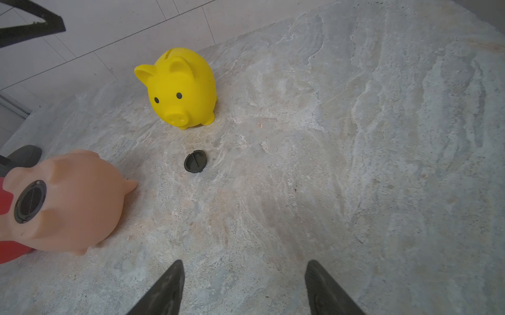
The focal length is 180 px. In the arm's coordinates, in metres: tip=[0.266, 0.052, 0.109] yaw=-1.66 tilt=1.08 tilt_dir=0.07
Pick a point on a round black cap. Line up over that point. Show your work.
Round black cap: at (195, 162)
Spot straight below the gripper: (273, 280)
Error right in the picture ~ -0.108 m
Error up in the picture ~ 0.146 m
Picture right, in the arm's axes = (cos(yaw), sin(yaw)) = (cos(-1.66), sin(-1.66)) = (-0.089, -0.996)
Picture up, in the arm's axes = (-sin(yaw), cos(yaw)) = (0.996, -0.089)
Move = error right * picture right + error up * picture up = -0.108 * (-0.089, -0.996) + 0.146 * (0.996, -0.089) = (0.155, 0.095) m
New position = tip + move = (0.266, 0.052) + (0.155, 0.095) = (0.421, 0.147) m
Length of the move = sqrt(0.155**2 + 0.095**2) = 0.182 m
Lined up to begin with (within 0.02 m)? 0.182 >= 0.02, so no
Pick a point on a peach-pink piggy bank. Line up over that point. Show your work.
Peach-pink piggy bank: at (69, 193)
Spot straight below the gripper: (273, 280)
Error right in the picture ~ -0.204 m
Error up in the picture ~ 0.072 m
Picture right, in the arm's axes = (cos(yaw), sin(yaw)) = (cos(-1.66), sin(-1.66)) = (-0.089, -0.996)
Picture up, in the arm's axes = (-sin(yaw), cos(yaw)) = (0.996, -0.089)
Move = error right * picture right + error up * picture up = -0.204 * (-0.089, -0.996) + 0.072 * (0.996, -0.089) = (0.090, 0.197) m
New position = tip + move = (0.266, 0.052) + (0.090, 0.197) = (0.356, 0.249) m
Length of the move = sqrt(0.090**2 + 0.197**2) = 0.217 m
Lined up to begin with (within 0.02 m)? 0.217 >= 0.02, so no
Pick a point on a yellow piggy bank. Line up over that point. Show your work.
Yellow piggy bank: at (179, 81)
Spot straight below the gripper: (273, 280)
Error right in the picture ~ -0.097 m
Error up in the picture ~ 0.213 m
Picture right, in the arm's axes = (cos(yaw), sin(yaw)) = (cos(-1.66), sin(-1.66)) = (-0.089, -0.996)
Picture up, in the arm's axes = (-sin(yaw), cos(yaw)) = (0.996, -0.089)
Move = error right * picture right + error up * picture up = -0.097 * (-0.089, -0.996) + 0.213 * (0.996, -0.089) = (0.221, 0.078) m
New position = tip + move = (0.266, 0.052) + (0.221, 0.078) = (0.487, 0.130) m
Length of the move = sqrt(0.221**2 + 0.078**2) = 0.234 m
Lined up to begin with (within 0.02 m)? 0.234 >= 0.02, so no
